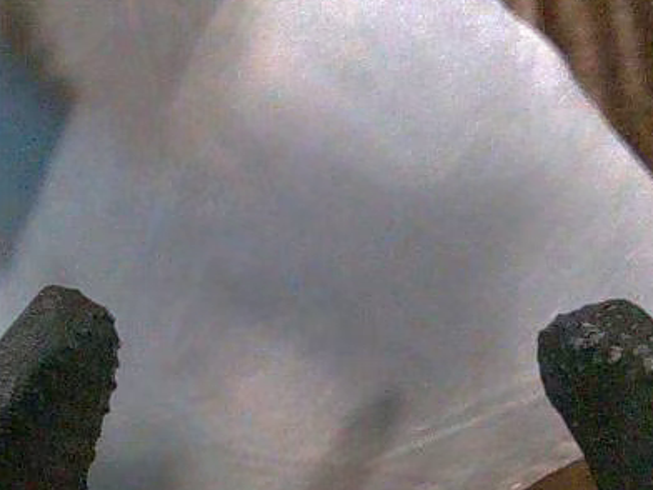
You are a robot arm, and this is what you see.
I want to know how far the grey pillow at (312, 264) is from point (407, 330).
1.5 inches

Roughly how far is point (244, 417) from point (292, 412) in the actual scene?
0.6 inches

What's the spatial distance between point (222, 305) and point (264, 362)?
1.0 inches

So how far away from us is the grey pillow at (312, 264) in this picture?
7.7 inches

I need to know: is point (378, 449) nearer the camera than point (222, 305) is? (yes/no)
no

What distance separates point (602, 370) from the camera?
3.6 inches

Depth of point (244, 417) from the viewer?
8.6 inches

